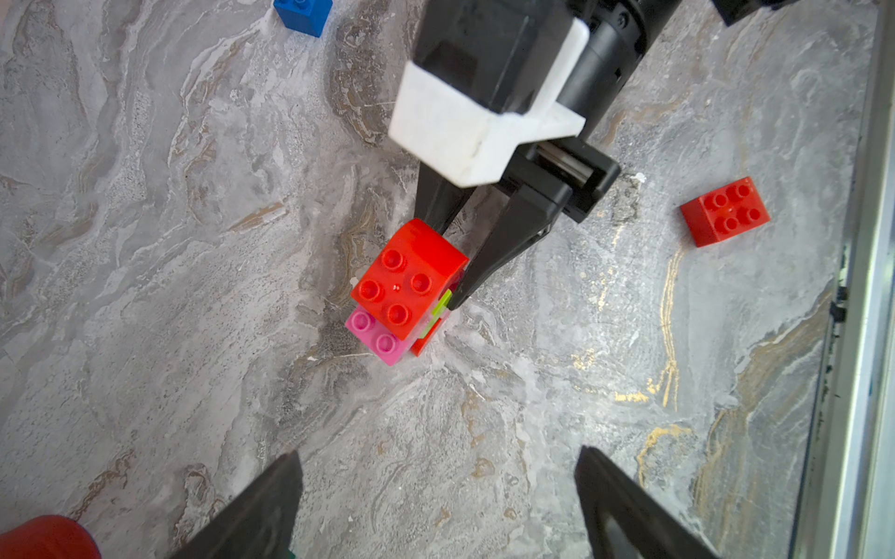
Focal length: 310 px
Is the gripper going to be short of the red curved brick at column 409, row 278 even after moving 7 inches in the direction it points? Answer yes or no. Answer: No.
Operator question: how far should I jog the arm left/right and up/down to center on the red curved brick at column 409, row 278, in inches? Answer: 0.6 inches left / 0.9 inches up.
